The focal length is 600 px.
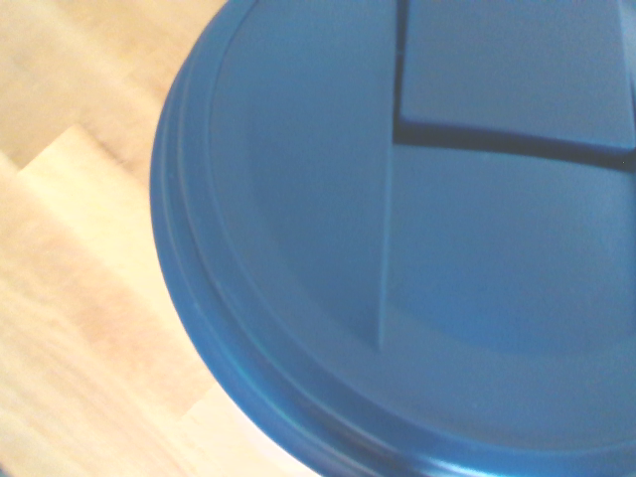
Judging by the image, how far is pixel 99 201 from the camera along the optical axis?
41.1cm

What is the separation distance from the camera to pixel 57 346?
1.331ft

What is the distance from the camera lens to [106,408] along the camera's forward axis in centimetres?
40.9

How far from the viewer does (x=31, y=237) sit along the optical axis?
1.329 feet

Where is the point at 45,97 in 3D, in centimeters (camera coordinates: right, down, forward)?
(-18.4, -9.1, 40.9)

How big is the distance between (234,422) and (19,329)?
0.513ft

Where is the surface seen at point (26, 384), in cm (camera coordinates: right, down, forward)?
(-19.4, 10.0, 40.3)

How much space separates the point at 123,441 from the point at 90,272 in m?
0.116

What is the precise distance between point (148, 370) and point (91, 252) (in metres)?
0.088

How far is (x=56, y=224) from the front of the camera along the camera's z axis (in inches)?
16.03

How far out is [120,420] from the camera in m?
0.410

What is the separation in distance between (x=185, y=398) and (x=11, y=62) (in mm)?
255

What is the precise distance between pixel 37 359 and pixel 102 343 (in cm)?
4.3

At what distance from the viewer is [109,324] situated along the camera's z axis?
40.9 cm

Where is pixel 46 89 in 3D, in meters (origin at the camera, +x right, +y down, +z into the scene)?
(-0.184, -0.096, 0.409)

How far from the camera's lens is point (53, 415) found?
1.329ft

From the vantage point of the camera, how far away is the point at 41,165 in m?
0.407
